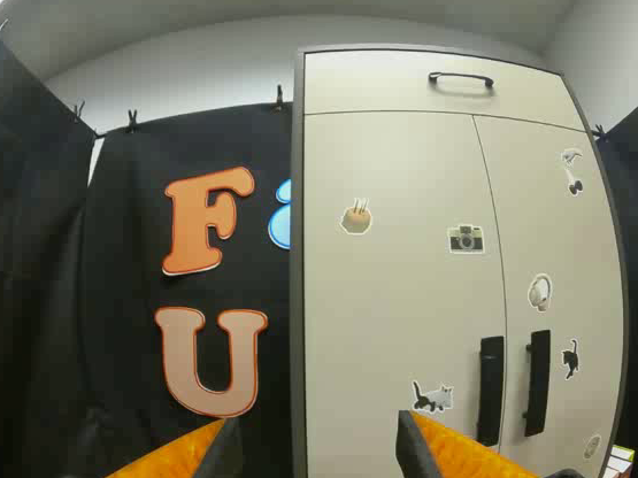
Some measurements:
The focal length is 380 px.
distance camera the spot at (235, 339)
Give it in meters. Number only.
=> 0.943
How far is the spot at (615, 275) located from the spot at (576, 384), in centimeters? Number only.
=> 20.8
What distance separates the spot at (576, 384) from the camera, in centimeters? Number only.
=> 41.4
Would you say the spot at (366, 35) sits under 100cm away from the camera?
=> nope
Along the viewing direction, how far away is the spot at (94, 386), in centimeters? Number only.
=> 97.1
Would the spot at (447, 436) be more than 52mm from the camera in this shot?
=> yep
